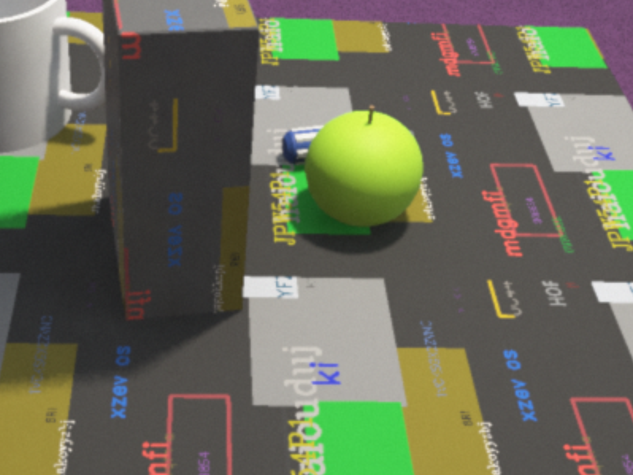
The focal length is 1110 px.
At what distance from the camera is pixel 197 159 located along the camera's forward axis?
48.5cm

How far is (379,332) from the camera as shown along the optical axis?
54.6 cm

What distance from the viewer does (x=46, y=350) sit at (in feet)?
1.697

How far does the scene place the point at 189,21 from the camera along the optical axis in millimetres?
449

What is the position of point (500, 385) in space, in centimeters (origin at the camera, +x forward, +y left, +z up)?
(52.6, -8.6, -6.9)

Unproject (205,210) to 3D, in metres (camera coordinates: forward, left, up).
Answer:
(0.504, 0.051, 0.012)

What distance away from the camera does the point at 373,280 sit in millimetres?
576

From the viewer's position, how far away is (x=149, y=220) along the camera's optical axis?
0.500 meters

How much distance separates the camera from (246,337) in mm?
535

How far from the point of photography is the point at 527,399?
20.50 inches
